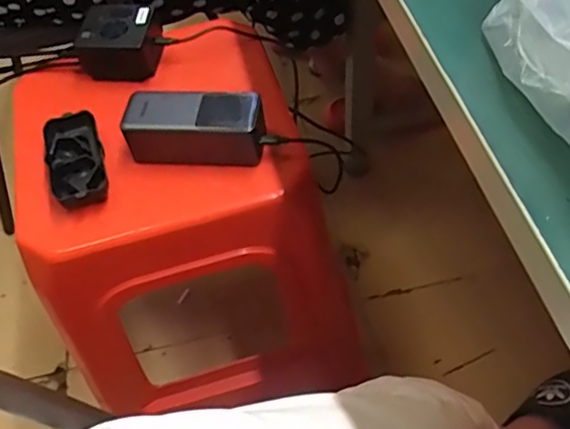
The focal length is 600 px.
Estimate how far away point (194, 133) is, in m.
0.56
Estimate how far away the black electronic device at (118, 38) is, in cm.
67.3
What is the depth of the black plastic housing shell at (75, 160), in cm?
58.9
